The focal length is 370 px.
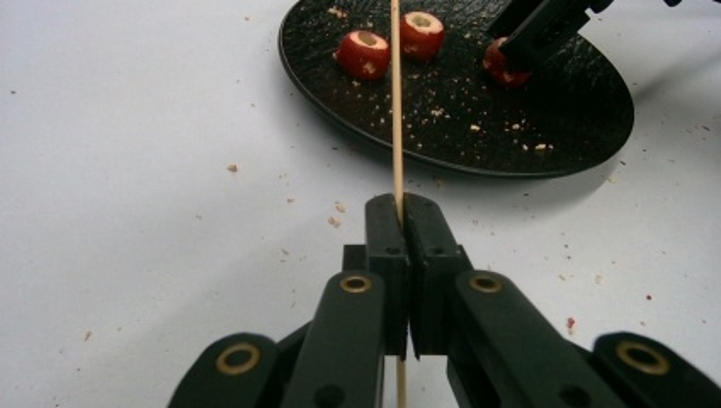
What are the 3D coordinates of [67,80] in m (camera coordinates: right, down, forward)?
(-0.156, -0.066, 0.194)

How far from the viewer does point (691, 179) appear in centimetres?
20.8

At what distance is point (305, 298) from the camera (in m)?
0.136

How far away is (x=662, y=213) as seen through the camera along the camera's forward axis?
188 mm

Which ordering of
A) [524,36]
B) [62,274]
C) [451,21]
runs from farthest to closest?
[451,21], [524,36], [62,274]

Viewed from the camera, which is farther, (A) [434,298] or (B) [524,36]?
(B) [524,36]

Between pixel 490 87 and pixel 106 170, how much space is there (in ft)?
0.688

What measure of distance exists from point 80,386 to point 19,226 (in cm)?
7.2

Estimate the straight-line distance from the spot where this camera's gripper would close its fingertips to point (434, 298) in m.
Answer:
0.039

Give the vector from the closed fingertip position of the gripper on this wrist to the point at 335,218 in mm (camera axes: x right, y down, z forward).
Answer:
(-20, -1, 47)

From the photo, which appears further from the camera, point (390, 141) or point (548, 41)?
point (548, 41)

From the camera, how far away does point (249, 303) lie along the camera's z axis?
0.132m

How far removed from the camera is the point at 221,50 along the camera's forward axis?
22.9 centimetres

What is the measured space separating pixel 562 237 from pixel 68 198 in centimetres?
21.4

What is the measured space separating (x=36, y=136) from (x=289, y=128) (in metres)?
0.115

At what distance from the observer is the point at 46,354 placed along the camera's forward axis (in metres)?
0.114

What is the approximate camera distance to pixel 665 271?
0.164m

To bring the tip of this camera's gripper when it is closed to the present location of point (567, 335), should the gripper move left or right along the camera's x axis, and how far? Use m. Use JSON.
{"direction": "right", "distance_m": 0.069}

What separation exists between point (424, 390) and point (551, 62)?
0.228 metres

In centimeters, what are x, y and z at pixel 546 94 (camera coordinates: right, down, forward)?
(11.4, -6.7, 22.5)

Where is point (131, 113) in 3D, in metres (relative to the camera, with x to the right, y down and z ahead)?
(-0.116, -0.046, 0.185)

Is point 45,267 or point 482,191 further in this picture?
point 482,191

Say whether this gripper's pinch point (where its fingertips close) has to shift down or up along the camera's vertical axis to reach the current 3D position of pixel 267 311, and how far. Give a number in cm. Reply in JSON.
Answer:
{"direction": "down", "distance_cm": 3.1}

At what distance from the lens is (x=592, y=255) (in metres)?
0.165

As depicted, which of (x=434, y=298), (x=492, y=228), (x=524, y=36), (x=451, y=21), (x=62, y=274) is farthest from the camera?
(x=451, y=21)

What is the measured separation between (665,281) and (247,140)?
0.203 metres

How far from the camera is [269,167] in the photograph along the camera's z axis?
17.4cm
